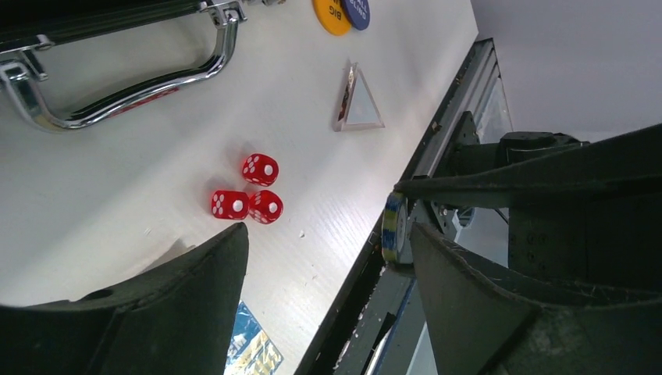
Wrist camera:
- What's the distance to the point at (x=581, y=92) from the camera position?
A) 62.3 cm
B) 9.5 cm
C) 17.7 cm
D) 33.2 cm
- A
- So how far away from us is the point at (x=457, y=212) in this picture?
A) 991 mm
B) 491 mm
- B
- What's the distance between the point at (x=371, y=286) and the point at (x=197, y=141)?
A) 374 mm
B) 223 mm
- B
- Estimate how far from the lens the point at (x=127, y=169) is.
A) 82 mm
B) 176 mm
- B
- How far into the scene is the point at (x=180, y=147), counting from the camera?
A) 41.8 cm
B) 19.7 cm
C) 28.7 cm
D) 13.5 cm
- B
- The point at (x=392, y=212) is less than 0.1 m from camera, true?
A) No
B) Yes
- A
